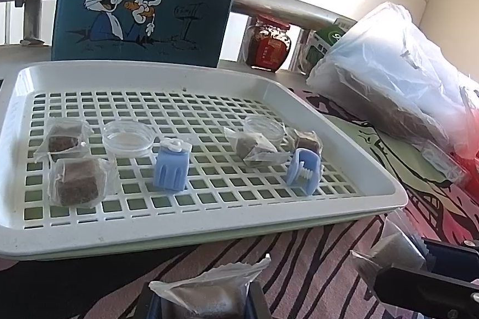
Width of the blue clip at (305, 167) please.
Maybe 27 millimetres.
Depth of the blue clip at (305, 167) from the viewer?
I'd say 264 millimetres.
Judging from the image, how far is the white slotted tray at (142, 88) from the blue clip at (305, 167)?
My estimate is 193 millimetres.
